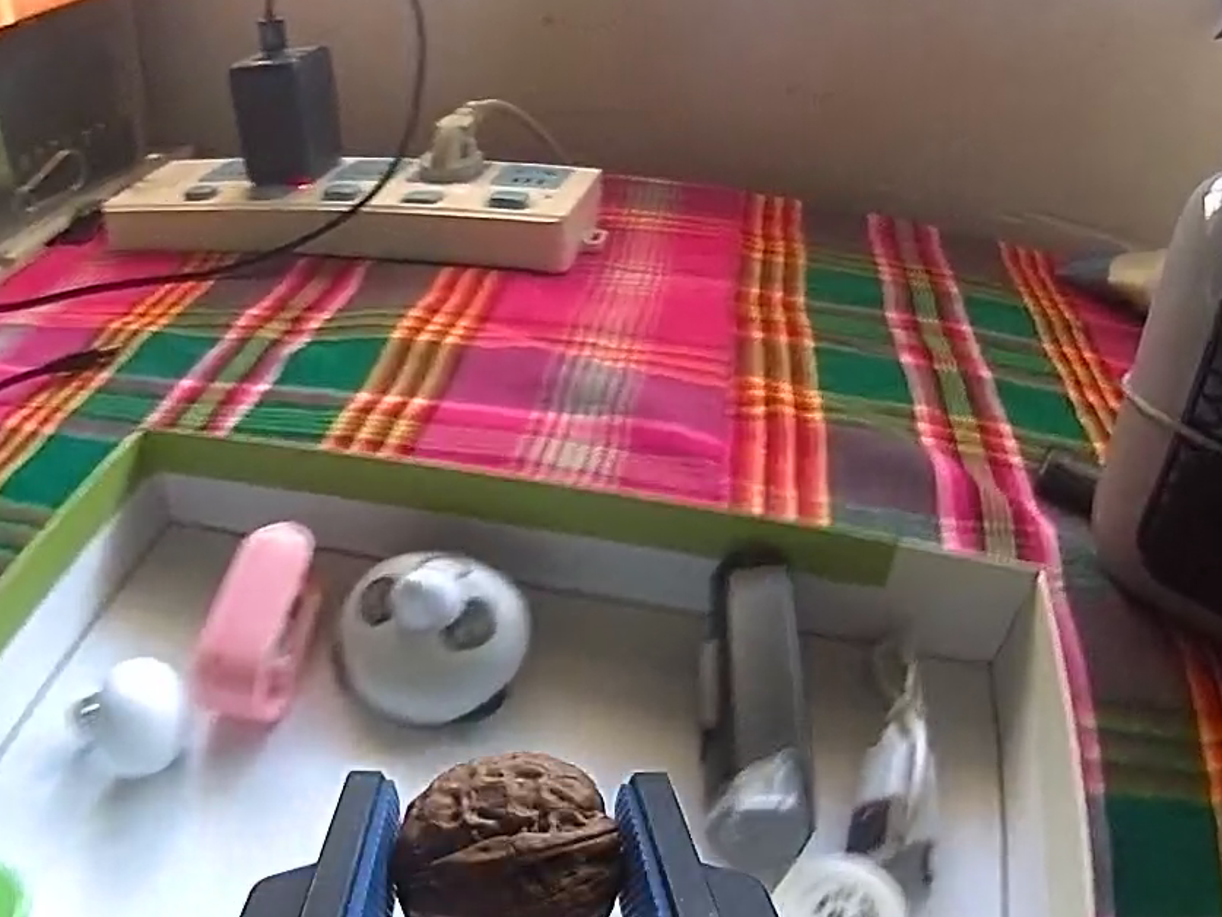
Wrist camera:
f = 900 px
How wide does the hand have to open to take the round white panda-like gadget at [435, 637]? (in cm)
4.4cm.
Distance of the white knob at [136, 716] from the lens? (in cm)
18.3cm.
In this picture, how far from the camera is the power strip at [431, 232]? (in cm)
38.0cm.
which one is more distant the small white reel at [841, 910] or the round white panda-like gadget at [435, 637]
The round white panda-like gadget.
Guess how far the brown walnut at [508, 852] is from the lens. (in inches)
4.2in.
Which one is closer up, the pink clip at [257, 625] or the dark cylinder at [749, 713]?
The dark cylinder.
